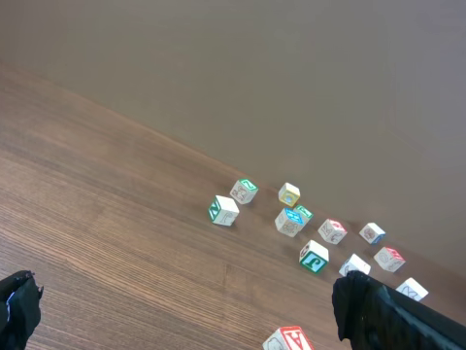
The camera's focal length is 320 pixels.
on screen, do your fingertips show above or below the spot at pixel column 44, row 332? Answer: Above.
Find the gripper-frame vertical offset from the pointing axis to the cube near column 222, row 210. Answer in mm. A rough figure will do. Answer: 159 millimeters down.
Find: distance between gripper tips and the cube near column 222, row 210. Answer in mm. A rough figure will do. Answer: Approx. 337 millimeters.
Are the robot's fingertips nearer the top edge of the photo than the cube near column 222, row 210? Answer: No.
